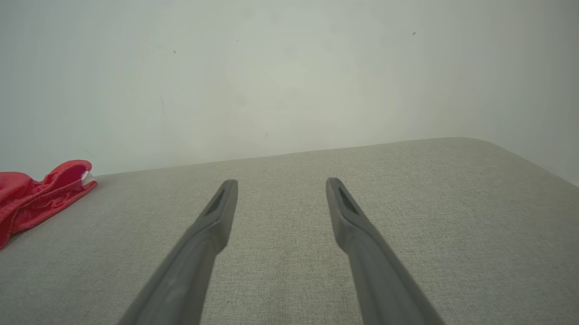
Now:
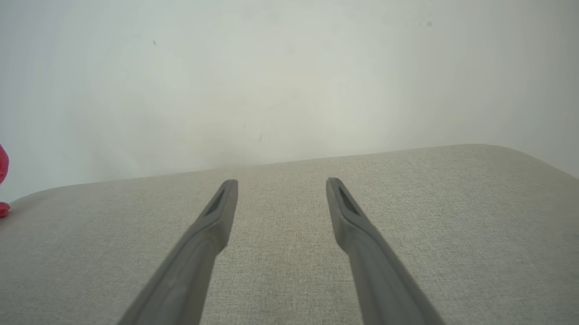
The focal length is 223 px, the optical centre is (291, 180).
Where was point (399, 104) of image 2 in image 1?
[389, 102]
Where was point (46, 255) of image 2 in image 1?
[98, 223]
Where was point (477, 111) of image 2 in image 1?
[458, 109]
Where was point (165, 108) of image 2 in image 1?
[182, 107]
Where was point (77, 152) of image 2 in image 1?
[101, 147]
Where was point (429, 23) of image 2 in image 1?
[413, 32]
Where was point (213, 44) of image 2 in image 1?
[225, 52]
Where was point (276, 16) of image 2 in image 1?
[280, 27]
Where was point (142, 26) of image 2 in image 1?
[163, 36]
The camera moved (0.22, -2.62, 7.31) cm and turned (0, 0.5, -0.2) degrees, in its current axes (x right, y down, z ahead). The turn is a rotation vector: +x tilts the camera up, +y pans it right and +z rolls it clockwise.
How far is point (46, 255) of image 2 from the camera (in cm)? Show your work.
Match in image 1: (98, 223)
Lens distortion: too large to triangulate
Depth: about 25.5 cm
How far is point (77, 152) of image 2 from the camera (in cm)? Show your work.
Match in image 1: (101, 147)
Lens distortion: too large to triangulate
Depth: about 62.6 cm
